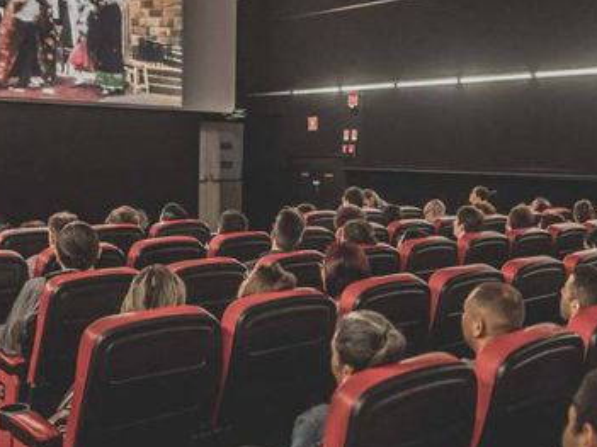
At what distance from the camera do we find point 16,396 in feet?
10.3

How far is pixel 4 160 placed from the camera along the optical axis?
10276 millimetres

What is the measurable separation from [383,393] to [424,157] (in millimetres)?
8504

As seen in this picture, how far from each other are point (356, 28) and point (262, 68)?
235 centimetres

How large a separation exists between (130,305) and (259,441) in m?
0.69

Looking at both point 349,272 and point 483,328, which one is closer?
point 483,328

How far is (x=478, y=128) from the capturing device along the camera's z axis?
9.11 metres

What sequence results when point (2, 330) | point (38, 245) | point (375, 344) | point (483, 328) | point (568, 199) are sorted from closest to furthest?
point (375, 344) < point (483, 328) < point (2, 330) < point (38, 245) < point (568, 199)

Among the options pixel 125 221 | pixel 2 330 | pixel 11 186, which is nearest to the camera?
pixel 2 330

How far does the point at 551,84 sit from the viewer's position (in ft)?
27.0

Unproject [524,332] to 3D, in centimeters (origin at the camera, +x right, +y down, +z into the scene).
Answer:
(66, 32, 200)

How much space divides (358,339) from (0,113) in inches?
365

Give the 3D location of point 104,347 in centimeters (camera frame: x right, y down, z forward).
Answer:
(-54, 35, 217)

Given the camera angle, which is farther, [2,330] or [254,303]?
[2,330]

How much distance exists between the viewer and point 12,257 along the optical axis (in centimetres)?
381

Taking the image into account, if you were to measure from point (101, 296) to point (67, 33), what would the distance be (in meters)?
7.77

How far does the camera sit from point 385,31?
34.1 ft

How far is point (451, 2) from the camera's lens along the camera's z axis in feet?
30.9

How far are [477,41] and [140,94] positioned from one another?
16.2ft

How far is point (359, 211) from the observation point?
5.84m

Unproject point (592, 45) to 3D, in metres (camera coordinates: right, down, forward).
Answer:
(3.43, -2.09, 7.77)

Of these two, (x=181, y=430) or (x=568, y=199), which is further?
(x=568, y=199)

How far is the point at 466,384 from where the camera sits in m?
1.77
